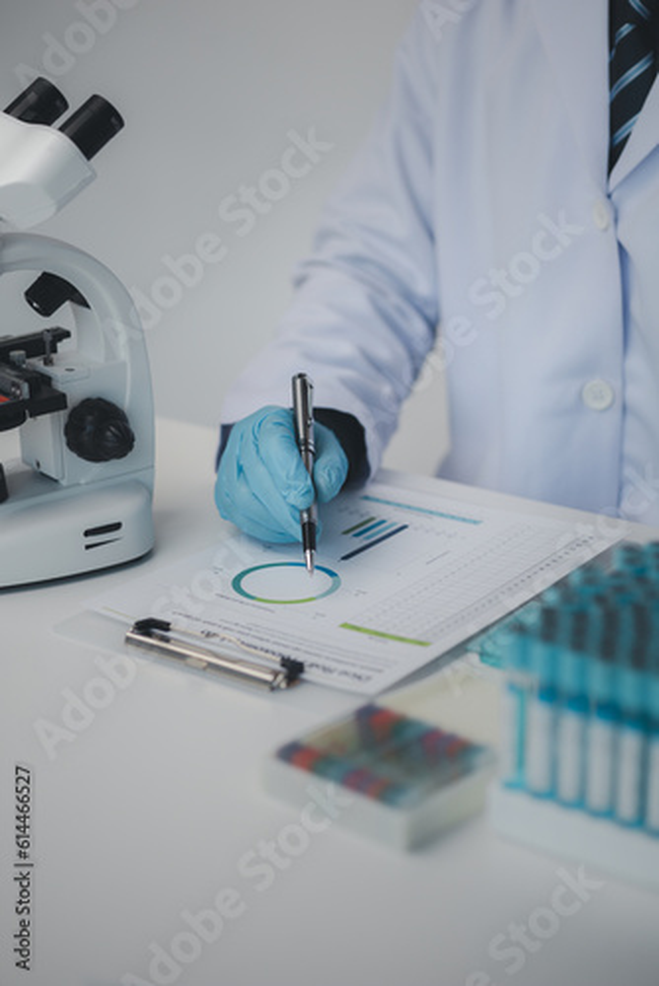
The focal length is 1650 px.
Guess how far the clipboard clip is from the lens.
About 37.0 in.
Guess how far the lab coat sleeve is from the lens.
About 54.2 in.
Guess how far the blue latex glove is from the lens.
About 42.6 in.
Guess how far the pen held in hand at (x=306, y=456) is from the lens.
About 43.0 in.
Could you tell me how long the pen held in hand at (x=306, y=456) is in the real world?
About 5.3 in.
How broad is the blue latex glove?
About 3.5 in.
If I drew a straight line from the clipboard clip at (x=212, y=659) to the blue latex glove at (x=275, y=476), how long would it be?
About 7.1 in.
